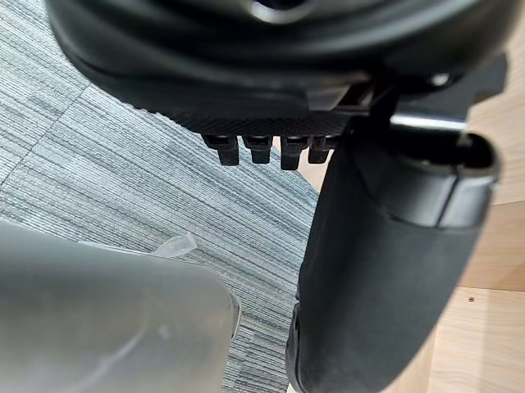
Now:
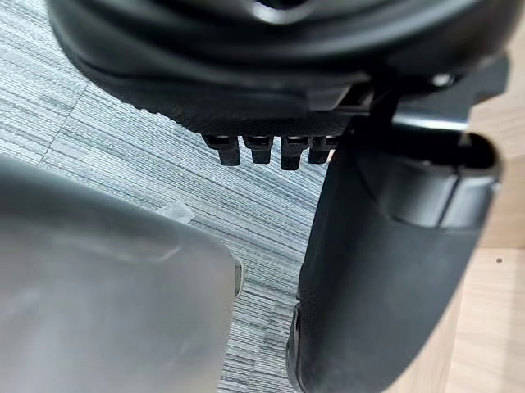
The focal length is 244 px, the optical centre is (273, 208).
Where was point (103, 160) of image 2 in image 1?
[88, 169]
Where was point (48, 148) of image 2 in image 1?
[29, 151]
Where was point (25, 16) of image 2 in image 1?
[27, 17]
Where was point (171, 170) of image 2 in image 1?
[159, 186]
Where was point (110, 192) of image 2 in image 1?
[90, 203]
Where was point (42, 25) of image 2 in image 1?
[43, 28]
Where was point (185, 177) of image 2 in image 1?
[174, 194]
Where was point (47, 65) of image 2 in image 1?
[42, 67]
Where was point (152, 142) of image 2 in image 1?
[143, 155]
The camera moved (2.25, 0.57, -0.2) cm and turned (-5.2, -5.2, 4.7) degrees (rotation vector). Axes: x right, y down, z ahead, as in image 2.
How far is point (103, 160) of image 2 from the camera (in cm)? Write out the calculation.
Same point in image 1: (88, 169)
Lens distortion: small
With the camera's turn undone = (88, 169) rotated by (5.2, 5.2, -4.7) degrees = (115, 163)
Parallax in x = 115 - 103 = 12 px
Pixels from centre = 115 - 273 = -158 px
Depth = (focal length × move right - pixels from centre × move ahead) / parallax = (244 × 2.25 - (-158) × (-0.2)) / 12 = (549 - 31.6) / 12 = 517.4 / 12 = 43.1 cm
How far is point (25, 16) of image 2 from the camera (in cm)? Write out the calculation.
Same point in image 1: (27, 17)
Lens distortion: too large to triangulate
Estimated depth ≈ 41.0 cm
